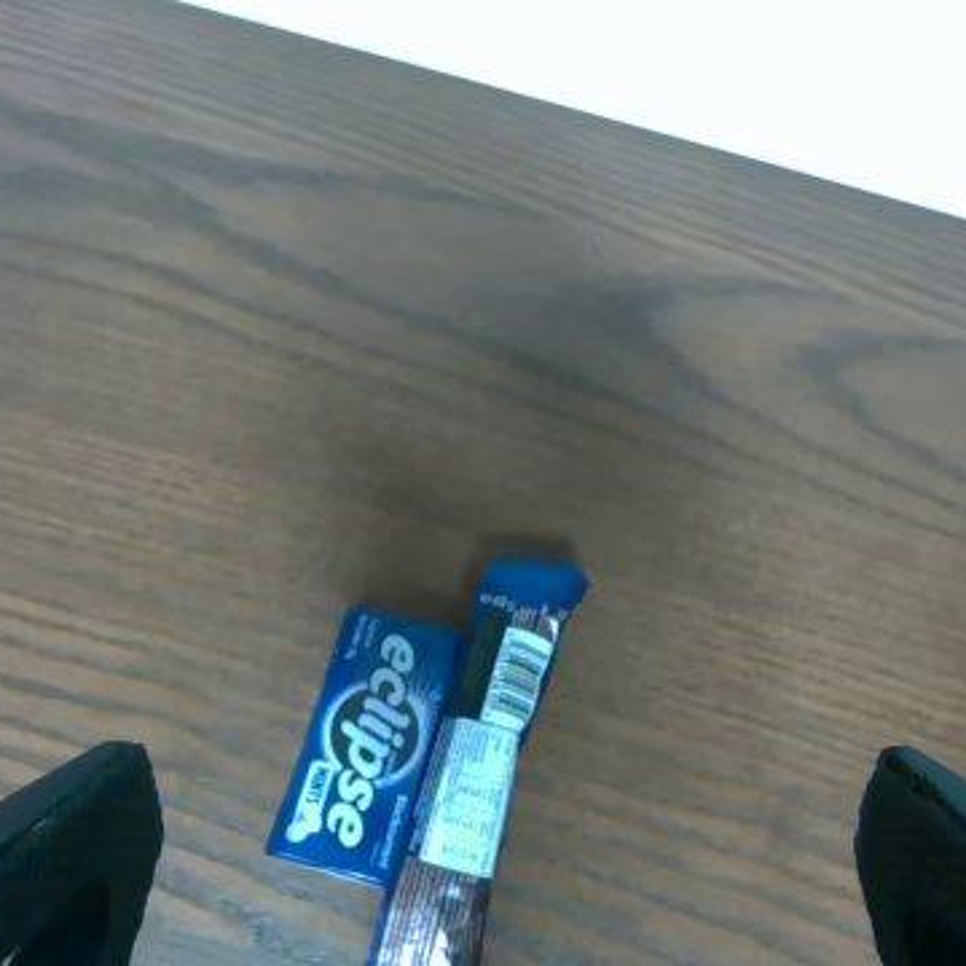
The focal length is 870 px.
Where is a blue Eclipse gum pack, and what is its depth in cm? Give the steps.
Location: (344, 817)
Endpoints: (330, 870), (404, 620)
Size in pixels = sqrt((404 - 330)**2 + (870 - 620)**2) = 261 px
True size ~ 7.4 cm
Distance = focal length * true size / size in pixels = 870 * 7.4 / 261 = 24.7 cm
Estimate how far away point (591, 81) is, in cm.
38.2
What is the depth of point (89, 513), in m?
0.297
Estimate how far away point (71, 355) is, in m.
0.318
